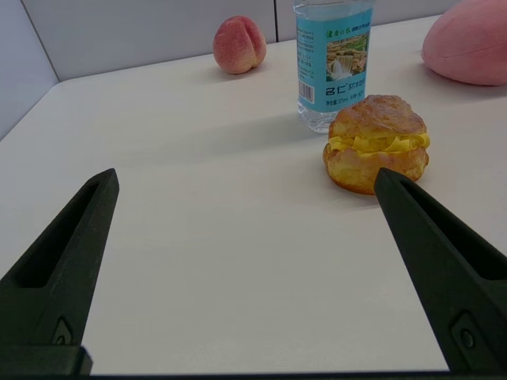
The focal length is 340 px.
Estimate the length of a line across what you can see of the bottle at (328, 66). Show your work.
Real size ≈ 6.2 cm
Edge pixels: (298, 66), (366, 66)
Size in pixels = 366 - 298 = 68 px
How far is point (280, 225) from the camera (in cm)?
25.5
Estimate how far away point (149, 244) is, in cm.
26.1
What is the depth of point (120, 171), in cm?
35.0
